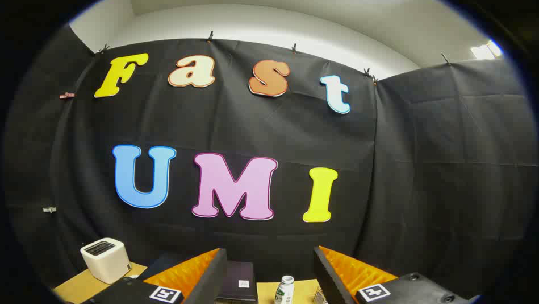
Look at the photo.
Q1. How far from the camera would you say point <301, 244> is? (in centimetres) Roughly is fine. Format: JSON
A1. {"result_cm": 81}

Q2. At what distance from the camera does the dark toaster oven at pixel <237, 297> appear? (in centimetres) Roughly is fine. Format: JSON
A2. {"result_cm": 32}

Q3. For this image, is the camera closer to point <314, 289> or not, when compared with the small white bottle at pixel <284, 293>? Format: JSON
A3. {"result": false}

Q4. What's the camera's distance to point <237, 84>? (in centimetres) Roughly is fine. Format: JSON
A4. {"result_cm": 91}

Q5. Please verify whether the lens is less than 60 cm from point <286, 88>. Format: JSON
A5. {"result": false}

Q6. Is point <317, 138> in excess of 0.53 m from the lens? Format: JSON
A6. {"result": true}

